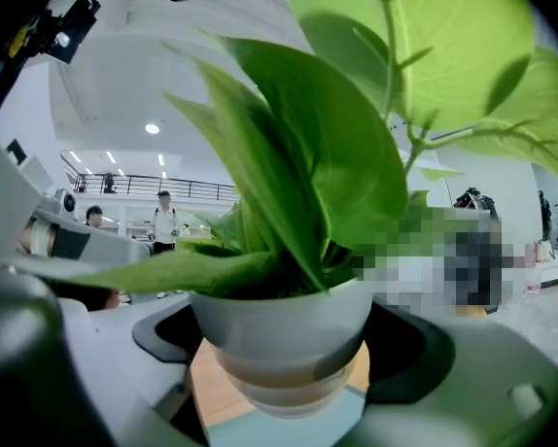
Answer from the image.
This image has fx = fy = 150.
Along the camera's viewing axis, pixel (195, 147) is 18.2 ft out.
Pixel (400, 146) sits 6.5 ft from the camera.
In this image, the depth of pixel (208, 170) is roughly 20.4 ft.
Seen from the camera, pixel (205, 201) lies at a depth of 19.8 ft.
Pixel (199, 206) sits 19.3 ft from the camera.
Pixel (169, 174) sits 17.5 ft from the camera.
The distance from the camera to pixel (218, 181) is 21.1 ft.
